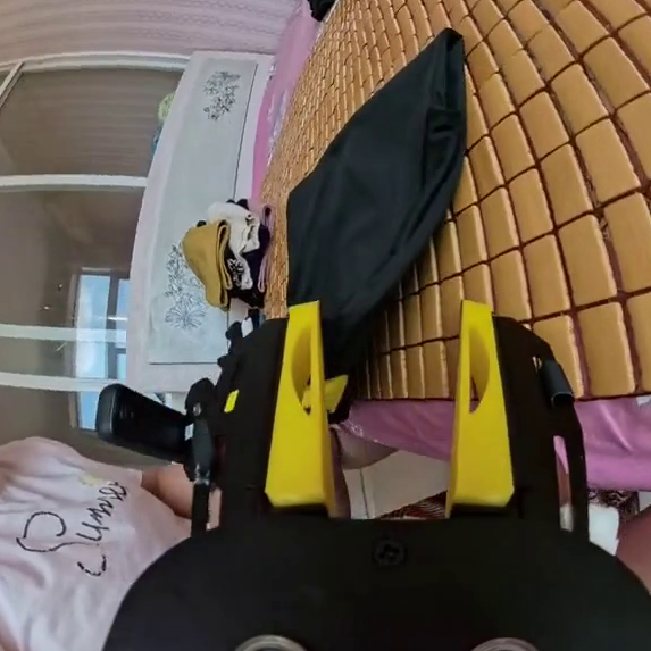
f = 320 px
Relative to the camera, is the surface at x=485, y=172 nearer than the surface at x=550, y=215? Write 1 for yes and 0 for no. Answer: 0
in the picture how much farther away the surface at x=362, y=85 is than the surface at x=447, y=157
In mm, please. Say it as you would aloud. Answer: One hundred fifty millimetres
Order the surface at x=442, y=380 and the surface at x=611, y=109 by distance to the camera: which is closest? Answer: The surface at x=611, y=109
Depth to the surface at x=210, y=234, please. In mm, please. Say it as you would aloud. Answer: Eight hundred eleven millimetres
